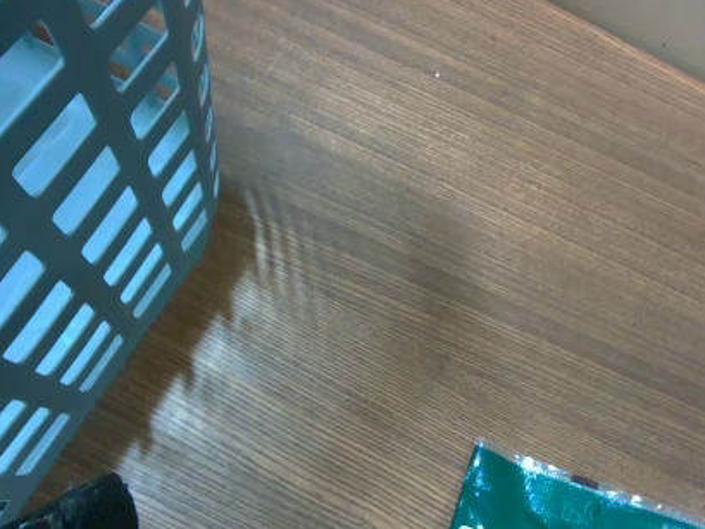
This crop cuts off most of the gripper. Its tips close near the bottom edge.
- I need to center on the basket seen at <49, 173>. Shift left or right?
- Left.
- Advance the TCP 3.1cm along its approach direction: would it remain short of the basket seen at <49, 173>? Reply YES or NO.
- YES.
